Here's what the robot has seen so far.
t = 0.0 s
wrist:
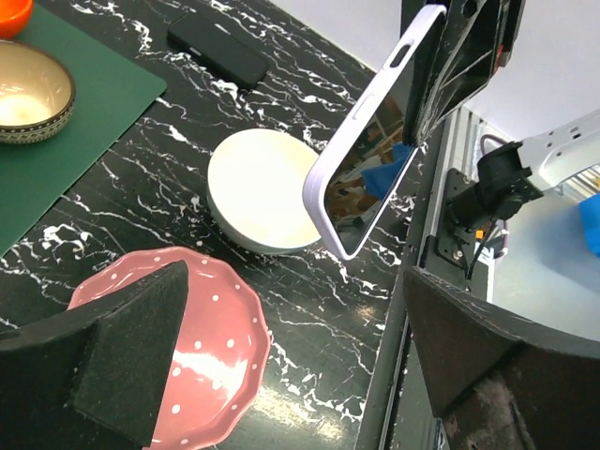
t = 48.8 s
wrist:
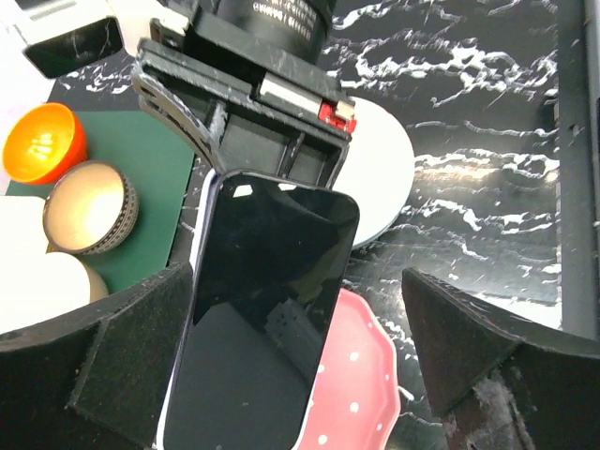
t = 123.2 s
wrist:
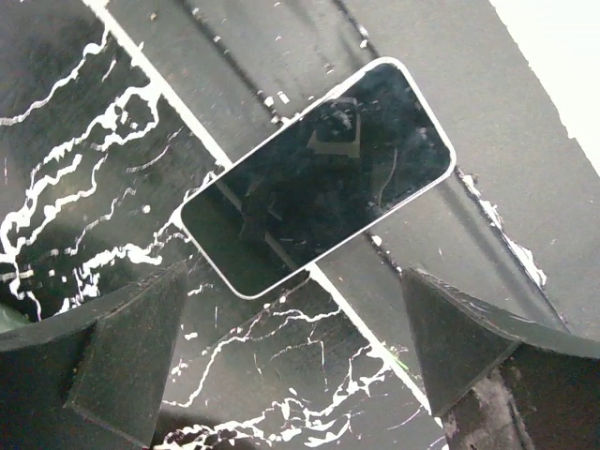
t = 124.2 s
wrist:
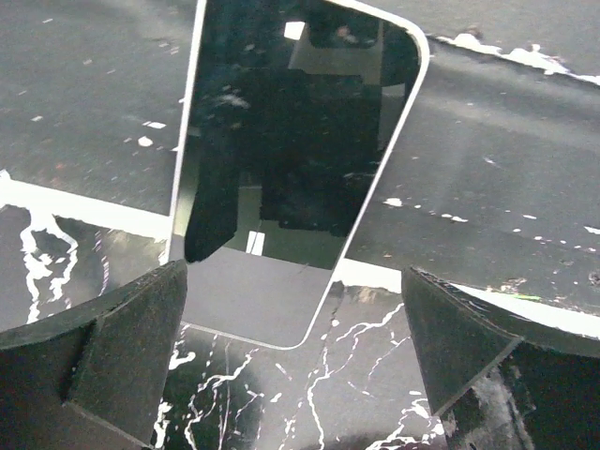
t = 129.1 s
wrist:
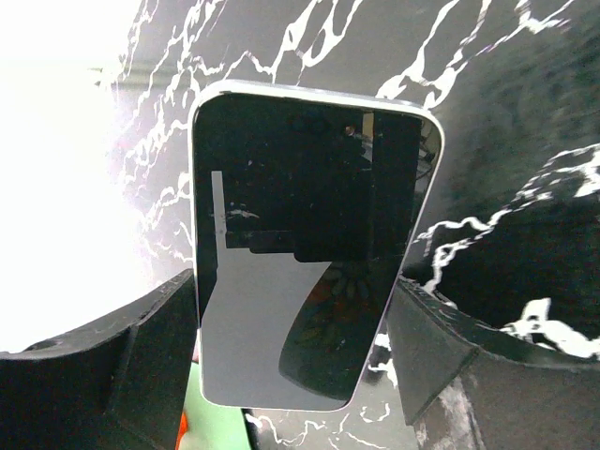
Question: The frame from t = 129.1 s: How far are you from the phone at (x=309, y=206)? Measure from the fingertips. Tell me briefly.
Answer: roughly 4.8 cm

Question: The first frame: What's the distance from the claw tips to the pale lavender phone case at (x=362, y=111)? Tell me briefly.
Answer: Approximately 8.9 cm.

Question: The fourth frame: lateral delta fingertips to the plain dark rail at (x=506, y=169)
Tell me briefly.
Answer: Around 8.0 cm right.

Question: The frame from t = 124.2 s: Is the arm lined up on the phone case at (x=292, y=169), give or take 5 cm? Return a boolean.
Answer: True

